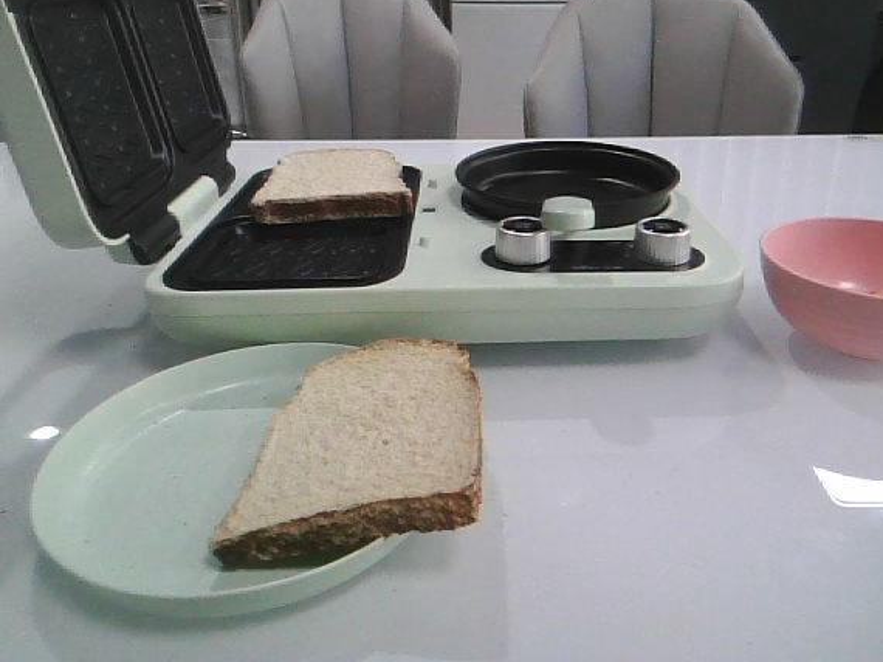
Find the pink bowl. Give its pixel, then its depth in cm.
(865, 287), 51.9 cm
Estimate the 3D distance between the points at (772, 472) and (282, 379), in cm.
26.6
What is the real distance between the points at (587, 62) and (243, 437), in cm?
115.9
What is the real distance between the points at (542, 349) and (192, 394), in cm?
20.7
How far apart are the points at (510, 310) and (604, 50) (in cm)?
108.1
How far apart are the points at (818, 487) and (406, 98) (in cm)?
157.7
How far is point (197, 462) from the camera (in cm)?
36.8
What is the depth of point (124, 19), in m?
0.48
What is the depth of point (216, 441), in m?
0.38
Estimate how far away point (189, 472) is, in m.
0.36
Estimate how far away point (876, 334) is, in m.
0.42
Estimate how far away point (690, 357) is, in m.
0.47
